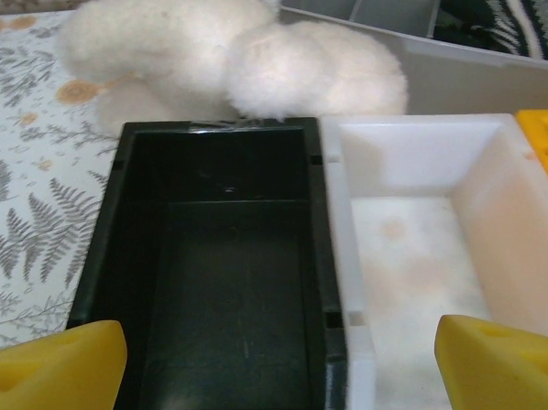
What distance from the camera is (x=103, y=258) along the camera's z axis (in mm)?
173

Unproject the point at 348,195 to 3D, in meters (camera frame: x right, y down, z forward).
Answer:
(0.039, -0.005, 0.188)

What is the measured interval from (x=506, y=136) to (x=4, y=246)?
1.141ft

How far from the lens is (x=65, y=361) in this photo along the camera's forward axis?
2.79 inches

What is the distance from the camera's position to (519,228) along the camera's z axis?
199mm

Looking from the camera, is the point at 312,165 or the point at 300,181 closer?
the point at 312,165

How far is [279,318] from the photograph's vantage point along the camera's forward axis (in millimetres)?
227

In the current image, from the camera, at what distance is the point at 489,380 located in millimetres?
71

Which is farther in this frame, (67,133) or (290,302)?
(67,133)

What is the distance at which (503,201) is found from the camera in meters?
0.212

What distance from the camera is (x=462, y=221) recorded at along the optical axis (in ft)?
0.857

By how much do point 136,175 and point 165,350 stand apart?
0.108 metres

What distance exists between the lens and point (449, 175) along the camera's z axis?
256 mm

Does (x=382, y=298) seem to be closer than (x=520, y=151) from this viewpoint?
No

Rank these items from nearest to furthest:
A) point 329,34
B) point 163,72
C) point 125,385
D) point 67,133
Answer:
point 125,385, point 329,34, point 163,72, point 67,133

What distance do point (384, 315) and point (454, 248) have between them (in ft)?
0.245

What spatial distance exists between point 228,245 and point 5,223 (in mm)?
174

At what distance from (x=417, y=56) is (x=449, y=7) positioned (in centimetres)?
4.5

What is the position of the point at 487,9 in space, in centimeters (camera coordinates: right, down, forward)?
(16.1, -14.8, 26.9)

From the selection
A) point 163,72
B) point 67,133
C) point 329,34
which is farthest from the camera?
point 67,133

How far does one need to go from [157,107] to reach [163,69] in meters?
0.046

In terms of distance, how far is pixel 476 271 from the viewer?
244 mm

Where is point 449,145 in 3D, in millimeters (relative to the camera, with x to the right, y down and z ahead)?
(114, -39, 231)
